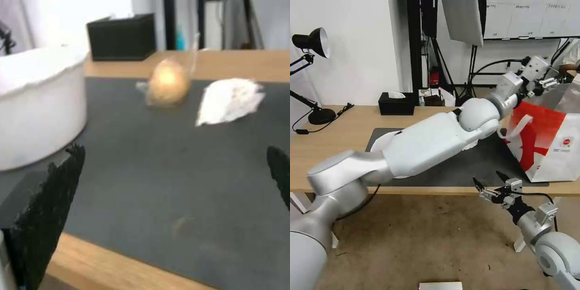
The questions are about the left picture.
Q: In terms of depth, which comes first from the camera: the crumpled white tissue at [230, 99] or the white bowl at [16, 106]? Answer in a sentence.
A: Checking the crumpled white tissue at [230, 99] against the white bowl at [16, 106], the one with less depth is the white bowl.
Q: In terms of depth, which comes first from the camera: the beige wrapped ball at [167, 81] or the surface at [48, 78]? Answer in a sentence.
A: Checking the beige wrapped ball at [167, 81] against the surface at [48, 78], the one with less depth is the surface at [48, 78].
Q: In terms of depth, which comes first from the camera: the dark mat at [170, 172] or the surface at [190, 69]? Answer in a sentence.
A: Checking the dark mat at [170, 172] against the surface at [190, 69], the one with less depth is the dark mat at [170, 172].
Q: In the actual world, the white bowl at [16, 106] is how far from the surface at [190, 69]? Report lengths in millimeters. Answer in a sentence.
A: The surface at [190, 69] lies at a distance from the white bowl at [16, 106] of about 434 mm.
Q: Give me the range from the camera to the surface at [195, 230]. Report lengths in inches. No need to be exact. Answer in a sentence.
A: The surface at [195, 230] has a depth from the camera of 9 in.
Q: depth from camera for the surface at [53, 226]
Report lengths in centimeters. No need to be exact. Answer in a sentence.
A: The surface at [53, 226] sits 9 cm from the camera.
